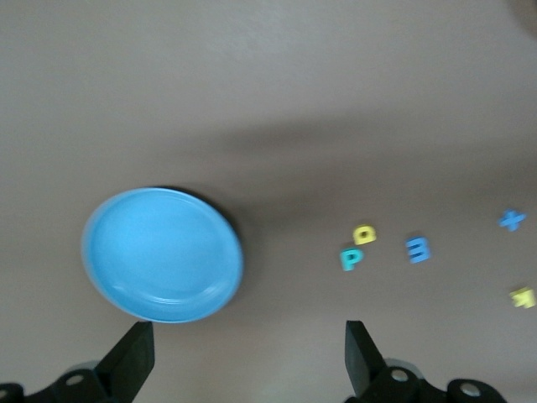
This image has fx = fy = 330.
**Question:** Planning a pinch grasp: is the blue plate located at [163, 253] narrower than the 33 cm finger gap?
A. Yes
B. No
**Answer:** A. Yes

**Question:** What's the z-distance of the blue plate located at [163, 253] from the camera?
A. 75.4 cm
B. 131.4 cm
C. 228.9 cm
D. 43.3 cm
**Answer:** D. 43.3 cm

